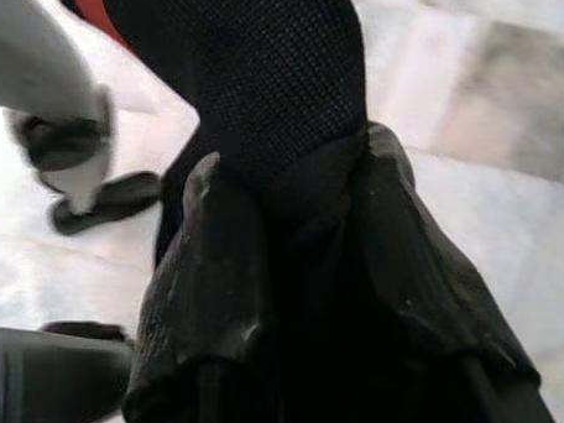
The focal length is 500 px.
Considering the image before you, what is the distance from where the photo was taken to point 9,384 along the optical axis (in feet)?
0.732

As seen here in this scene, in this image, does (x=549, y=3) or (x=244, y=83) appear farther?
(x=549, y=3)

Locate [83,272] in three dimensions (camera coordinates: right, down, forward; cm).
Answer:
(-29.9, 9.2, 72.6)

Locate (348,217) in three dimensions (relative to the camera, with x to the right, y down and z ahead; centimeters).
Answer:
(0.8, 0.1, 6.4)

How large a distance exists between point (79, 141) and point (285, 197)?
0.389m

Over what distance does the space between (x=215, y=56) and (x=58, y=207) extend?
70.4 cm

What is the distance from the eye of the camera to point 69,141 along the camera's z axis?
1.320ft

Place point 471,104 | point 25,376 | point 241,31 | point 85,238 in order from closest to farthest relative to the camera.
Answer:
point 241,31 → point 25,376 → point 85,238 → point 471,104

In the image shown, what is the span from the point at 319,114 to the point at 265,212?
0.57 inches

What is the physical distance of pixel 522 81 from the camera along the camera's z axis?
92.7 centimetres

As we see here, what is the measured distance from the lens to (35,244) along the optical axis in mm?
727

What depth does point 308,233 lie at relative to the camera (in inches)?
2.55

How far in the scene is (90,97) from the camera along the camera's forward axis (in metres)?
0.391

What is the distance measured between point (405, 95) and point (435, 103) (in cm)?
5.6

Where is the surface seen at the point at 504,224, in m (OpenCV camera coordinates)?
(0.372, 0.021, 0.868)

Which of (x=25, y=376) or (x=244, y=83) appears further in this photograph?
(x=25, y=376)

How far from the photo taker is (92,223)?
70.3 cm

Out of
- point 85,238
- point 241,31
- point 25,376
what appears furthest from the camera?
point 85,238

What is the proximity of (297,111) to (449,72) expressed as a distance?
933 mm

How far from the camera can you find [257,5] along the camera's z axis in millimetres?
60

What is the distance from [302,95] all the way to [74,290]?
738mm

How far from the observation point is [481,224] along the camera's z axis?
2.831 ft
